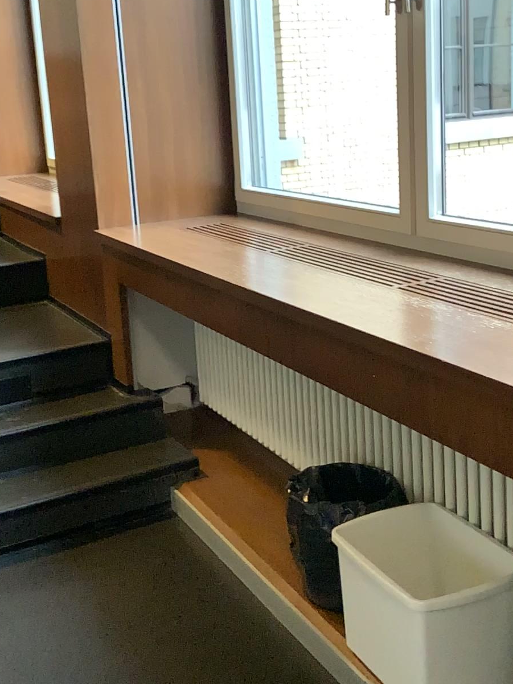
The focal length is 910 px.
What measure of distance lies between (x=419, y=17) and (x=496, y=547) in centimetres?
152

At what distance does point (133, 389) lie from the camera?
156 inches

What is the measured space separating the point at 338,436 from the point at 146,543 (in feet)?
2.60

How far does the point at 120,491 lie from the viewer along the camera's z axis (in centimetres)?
336

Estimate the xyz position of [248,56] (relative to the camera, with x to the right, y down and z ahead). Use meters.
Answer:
(-0.03, -1.22, 3.79)

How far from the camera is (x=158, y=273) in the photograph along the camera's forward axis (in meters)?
3.06

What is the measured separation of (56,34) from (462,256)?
6.51ft

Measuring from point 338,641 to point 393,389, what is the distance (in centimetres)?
89

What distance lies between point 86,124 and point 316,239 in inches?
47.2

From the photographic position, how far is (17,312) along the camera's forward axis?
4446 mm

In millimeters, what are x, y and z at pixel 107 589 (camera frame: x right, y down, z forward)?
(-457, 757, 2884)

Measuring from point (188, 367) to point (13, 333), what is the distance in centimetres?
84

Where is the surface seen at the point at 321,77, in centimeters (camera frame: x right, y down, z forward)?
(29, -119, 401)

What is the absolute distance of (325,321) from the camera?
7.04 ft

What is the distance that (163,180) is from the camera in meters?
3.82

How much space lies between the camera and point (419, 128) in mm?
2771

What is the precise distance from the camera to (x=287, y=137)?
4103mm

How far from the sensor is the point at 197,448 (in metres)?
3.67
